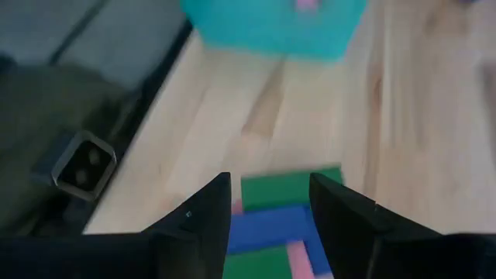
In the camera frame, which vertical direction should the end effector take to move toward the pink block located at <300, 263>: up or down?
down
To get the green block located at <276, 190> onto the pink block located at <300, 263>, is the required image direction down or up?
down
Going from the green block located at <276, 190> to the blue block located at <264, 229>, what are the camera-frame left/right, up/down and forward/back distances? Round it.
left 1cm; down 2cm; back 1cm
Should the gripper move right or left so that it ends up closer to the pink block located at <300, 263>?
right
